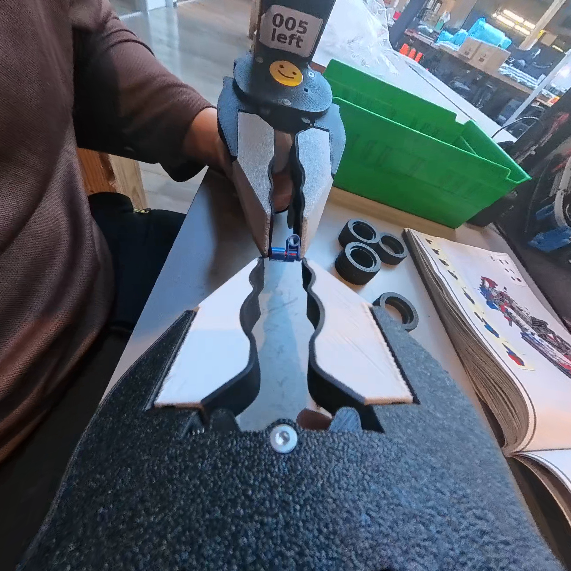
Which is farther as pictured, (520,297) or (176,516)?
(520,297)

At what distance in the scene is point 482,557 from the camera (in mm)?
38

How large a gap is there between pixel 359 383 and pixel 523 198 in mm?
545

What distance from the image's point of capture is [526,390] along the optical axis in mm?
189

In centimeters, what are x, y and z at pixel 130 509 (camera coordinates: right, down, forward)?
(-2.7, 3.9, 4.2)

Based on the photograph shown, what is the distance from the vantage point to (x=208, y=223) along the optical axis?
24.4 centimetres

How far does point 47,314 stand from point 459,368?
0.34 metres

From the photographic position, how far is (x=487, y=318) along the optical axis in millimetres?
252

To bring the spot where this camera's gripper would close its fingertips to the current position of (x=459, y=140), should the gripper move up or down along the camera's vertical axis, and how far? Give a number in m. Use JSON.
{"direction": "up", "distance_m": 0.257}

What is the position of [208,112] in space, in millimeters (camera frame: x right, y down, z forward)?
(-81, -182, 252)

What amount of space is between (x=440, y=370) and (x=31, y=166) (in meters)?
0.24

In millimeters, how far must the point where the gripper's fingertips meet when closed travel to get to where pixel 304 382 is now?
91

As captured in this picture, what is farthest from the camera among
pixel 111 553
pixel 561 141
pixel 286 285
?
pixel 561 141

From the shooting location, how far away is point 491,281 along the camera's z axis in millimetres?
316

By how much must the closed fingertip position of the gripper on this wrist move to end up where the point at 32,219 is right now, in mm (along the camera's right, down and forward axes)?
(-163, -28, 2)

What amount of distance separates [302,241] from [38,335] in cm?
18.2

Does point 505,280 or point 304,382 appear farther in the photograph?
point 505,280

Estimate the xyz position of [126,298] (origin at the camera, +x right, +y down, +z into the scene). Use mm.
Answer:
(-171, 14, 258)

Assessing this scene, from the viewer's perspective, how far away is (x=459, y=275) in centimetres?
29.3

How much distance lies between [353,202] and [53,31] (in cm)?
32.1

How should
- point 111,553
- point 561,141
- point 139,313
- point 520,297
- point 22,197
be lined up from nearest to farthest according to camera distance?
point 111,553 < point 22,197 < point 139,313 < point 520,297 < point 561,141

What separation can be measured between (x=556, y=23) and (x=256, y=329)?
629.1cm

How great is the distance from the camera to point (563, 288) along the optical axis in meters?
0.33

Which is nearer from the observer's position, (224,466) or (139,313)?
(224,466)

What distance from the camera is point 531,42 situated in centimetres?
339.5

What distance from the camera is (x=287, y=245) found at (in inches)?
5.68

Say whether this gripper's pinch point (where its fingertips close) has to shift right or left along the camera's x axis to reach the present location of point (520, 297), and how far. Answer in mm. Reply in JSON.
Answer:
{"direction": "right", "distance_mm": 311}
